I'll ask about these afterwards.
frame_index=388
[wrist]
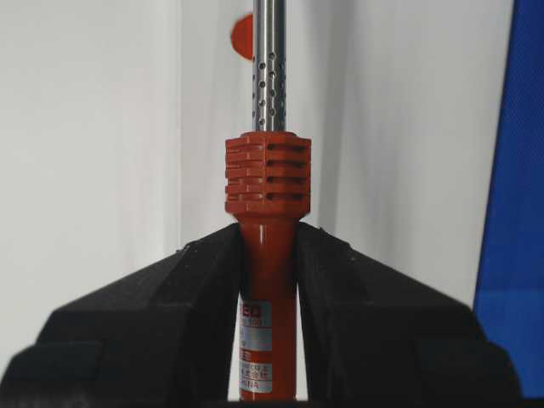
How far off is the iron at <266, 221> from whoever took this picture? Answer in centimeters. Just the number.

14.9

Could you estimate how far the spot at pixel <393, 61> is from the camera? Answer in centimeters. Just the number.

22.2

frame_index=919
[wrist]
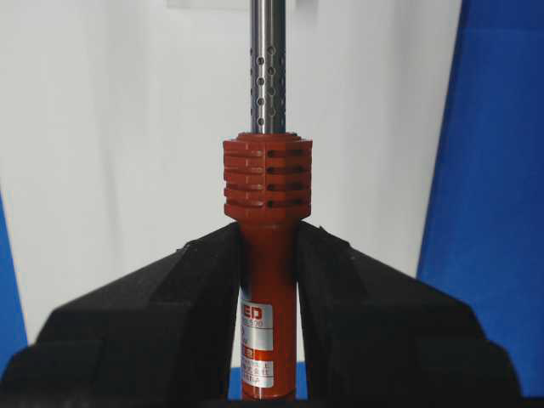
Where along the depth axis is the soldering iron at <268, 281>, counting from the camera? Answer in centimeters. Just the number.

15.2

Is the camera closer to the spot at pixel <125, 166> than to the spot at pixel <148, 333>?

nope

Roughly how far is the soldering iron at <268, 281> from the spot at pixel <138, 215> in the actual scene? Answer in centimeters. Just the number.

14.8

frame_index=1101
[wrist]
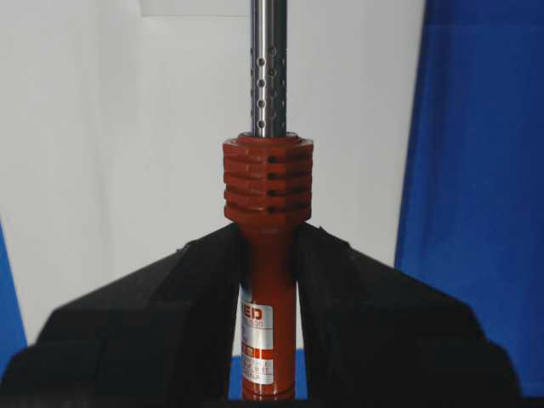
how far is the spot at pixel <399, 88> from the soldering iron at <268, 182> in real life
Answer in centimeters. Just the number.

17.3

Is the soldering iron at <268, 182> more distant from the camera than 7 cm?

yep

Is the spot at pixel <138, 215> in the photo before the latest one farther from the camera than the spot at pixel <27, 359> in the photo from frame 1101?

yep

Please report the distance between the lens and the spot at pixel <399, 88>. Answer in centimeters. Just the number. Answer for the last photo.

29.1

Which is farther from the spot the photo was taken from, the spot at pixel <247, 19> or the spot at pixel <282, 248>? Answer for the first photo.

spot at pixel <247, 19>

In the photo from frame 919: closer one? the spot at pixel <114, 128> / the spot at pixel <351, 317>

spot at pixel <351, 317>

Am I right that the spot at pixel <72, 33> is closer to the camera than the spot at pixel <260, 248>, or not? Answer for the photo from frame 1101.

nope

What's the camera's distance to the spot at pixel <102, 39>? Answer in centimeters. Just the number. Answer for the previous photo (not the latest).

24.7

